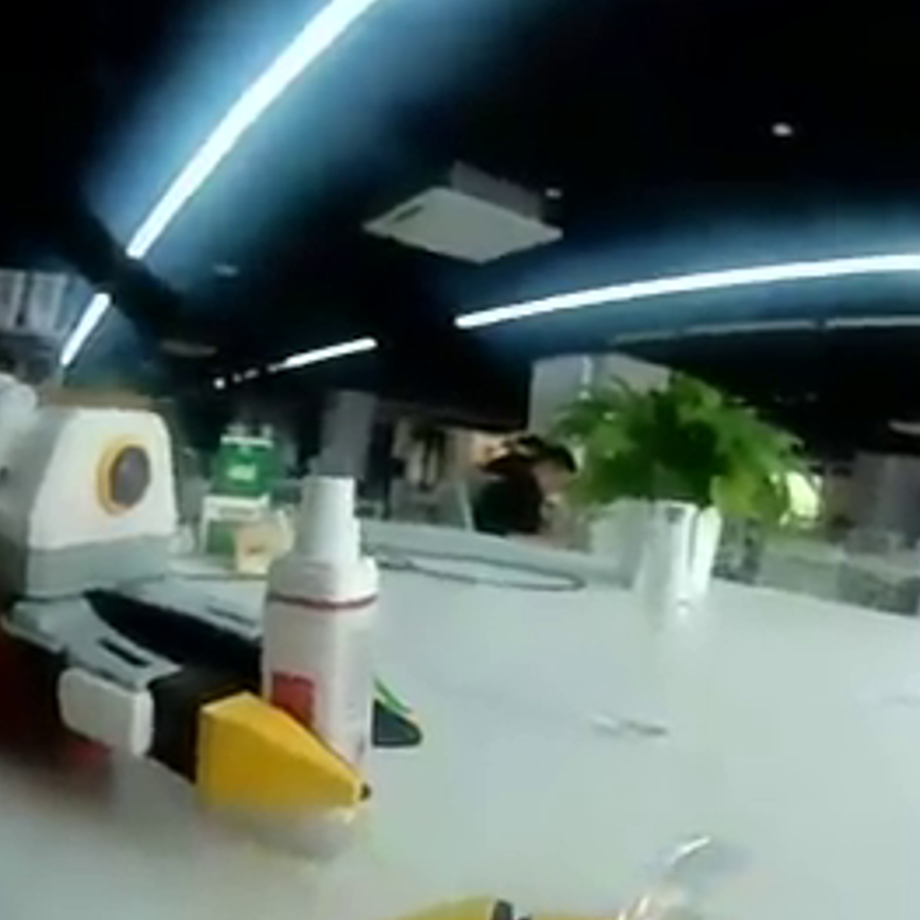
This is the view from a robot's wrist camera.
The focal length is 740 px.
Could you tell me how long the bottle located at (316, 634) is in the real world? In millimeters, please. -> That's around 75 mm.
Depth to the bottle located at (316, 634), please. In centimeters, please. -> 20.2 cm from the camera.
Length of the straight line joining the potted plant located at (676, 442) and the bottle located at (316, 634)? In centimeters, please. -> That's roughly 81.2 cm.
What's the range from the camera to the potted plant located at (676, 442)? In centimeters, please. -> Its depth is about 95.6 cm.
